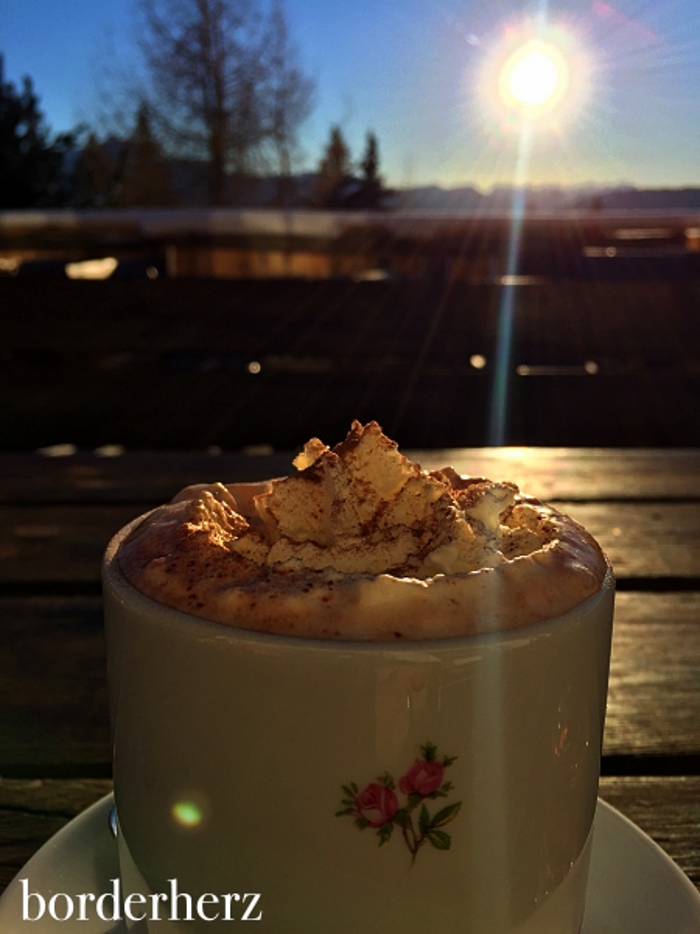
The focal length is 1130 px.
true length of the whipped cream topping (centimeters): 8.4
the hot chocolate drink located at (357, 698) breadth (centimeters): 7.9
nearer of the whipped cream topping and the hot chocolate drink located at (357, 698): hot chocolate drink
